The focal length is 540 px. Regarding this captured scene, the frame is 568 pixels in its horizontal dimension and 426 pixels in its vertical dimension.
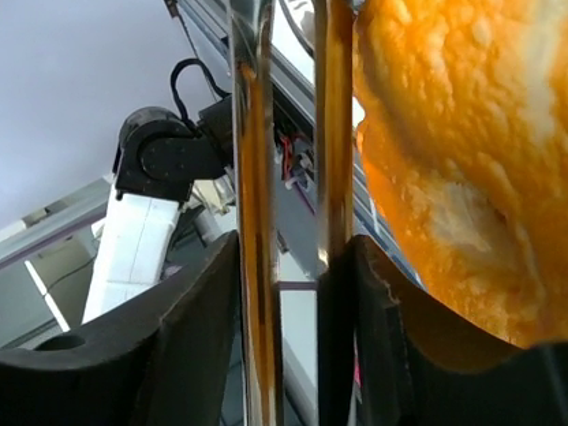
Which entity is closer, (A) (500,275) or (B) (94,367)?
(B) (94,367)

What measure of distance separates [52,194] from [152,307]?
2.636ft

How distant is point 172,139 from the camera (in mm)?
446

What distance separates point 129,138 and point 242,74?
1.125 ft

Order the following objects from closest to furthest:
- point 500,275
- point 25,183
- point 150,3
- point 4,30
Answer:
point 500,275 < point 4,30 < point 150,3 < point 25,183

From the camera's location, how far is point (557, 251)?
0.11 metres

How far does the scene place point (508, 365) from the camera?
3.9cm

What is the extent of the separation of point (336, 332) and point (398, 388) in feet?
0.20

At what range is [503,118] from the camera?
108 mm

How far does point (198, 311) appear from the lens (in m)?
0.10

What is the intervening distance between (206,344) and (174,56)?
72.8cm

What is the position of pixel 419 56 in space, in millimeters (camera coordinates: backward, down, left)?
(-123, -37, -32)

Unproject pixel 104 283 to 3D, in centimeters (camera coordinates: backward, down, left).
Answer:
(-48.7, 6.1, 15.8)

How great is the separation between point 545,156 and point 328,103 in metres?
0.05

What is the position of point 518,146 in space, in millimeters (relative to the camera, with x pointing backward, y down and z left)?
(-109, -14, -49)

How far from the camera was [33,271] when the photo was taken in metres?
1.03

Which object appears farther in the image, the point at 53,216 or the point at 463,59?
the point at 53,216

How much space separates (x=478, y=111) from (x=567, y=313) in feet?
0.17

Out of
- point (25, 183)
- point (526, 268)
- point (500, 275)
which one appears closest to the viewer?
point (526, 268)

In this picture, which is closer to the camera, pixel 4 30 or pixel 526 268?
pixel 526 268

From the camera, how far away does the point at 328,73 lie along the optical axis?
0.414 ft

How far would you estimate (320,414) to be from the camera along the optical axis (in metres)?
0.13

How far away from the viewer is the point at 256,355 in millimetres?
132
